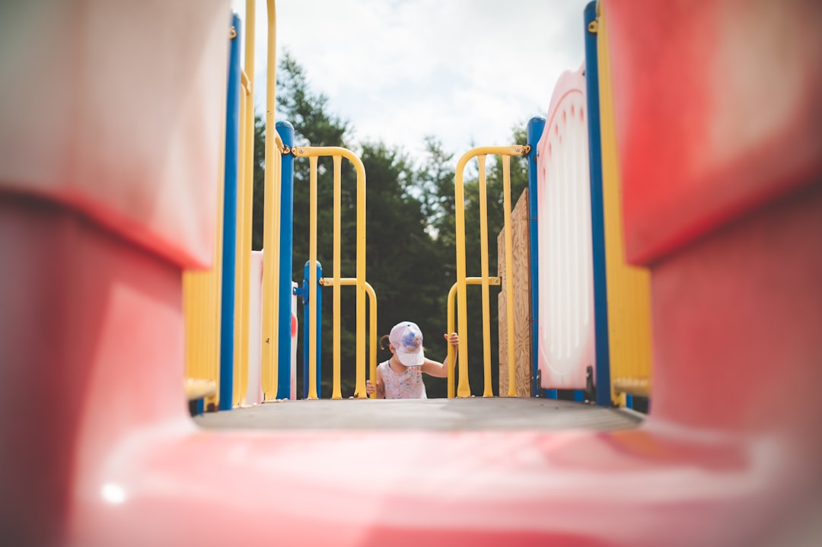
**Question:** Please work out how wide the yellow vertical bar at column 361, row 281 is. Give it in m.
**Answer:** 0.026

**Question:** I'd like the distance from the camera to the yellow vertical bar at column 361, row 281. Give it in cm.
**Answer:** 302.4

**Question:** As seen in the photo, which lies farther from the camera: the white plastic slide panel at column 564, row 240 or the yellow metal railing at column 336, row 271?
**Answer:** yellow metal railing

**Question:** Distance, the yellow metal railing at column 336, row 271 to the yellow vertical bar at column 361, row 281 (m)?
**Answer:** 0.111

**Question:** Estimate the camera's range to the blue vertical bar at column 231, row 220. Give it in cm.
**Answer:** 176.6

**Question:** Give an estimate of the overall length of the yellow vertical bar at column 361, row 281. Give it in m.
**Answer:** 0.931

